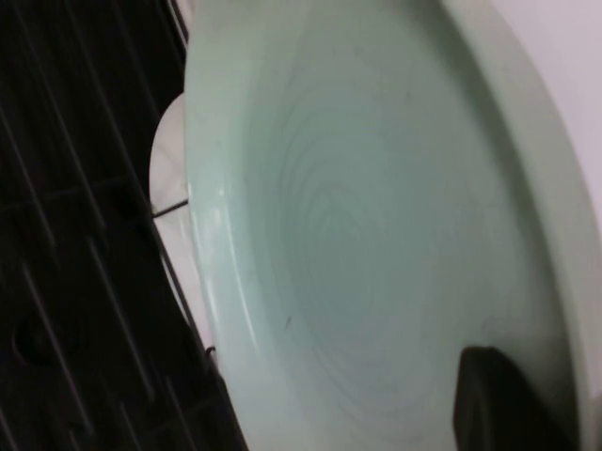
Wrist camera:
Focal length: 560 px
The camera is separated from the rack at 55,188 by 32.2 cm.
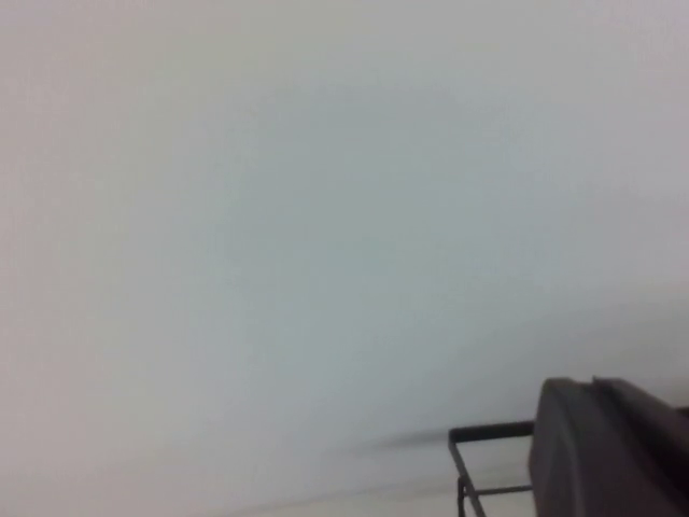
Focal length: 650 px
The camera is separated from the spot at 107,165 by 35.0 cm.
